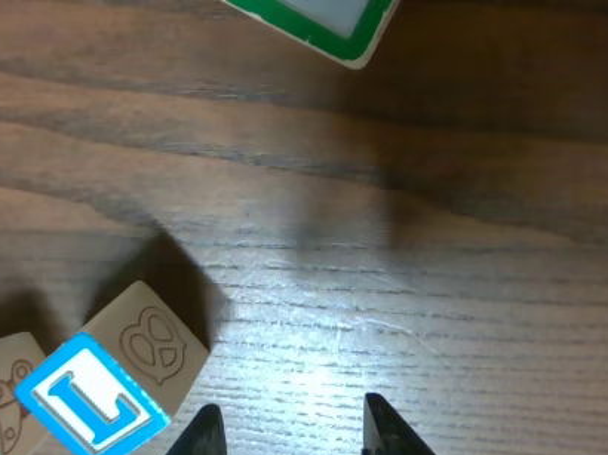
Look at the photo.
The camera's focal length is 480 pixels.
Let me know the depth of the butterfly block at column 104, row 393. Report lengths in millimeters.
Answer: Maybe 112 mm.
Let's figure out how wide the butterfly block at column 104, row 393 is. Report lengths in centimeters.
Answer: 2.9 cm wide.
